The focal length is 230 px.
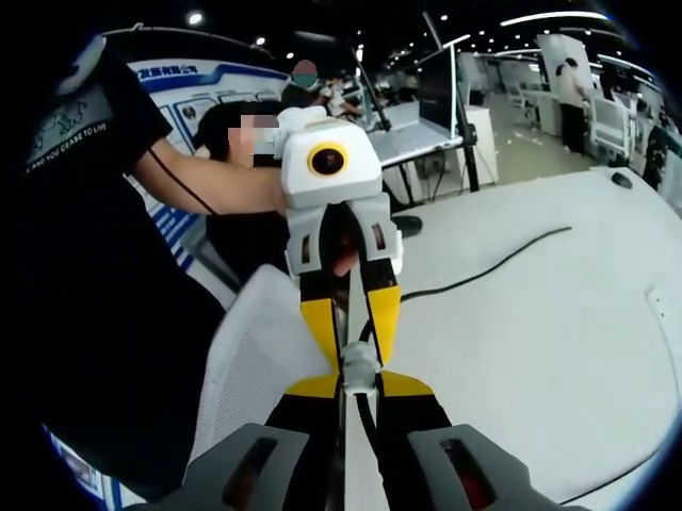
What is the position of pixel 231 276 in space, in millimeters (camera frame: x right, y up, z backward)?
(-446, -44, -764)

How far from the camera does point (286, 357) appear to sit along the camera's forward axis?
0.299 metres

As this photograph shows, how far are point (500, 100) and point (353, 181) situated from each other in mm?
5093

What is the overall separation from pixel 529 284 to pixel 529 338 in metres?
0.095

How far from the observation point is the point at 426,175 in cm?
215.8

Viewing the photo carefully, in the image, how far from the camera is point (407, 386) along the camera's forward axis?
8.8 cm

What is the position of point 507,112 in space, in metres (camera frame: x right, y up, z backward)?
(3.292, 3.195, -3.031)

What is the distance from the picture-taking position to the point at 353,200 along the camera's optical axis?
17.8cm

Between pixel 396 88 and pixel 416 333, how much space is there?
4834mm

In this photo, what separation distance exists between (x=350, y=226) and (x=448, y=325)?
22.0 centimetres

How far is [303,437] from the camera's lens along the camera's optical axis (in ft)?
0.169

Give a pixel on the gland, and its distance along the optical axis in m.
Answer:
[359,367], 0.110 m

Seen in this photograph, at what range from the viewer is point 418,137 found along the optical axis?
51.5cm

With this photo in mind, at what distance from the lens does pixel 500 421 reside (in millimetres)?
171

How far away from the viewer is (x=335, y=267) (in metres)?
0.198

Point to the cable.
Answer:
(369, 413)

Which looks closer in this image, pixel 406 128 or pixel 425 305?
pixel 425 305

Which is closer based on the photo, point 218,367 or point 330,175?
point 330,175

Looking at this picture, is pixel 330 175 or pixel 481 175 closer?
pixel 330 175
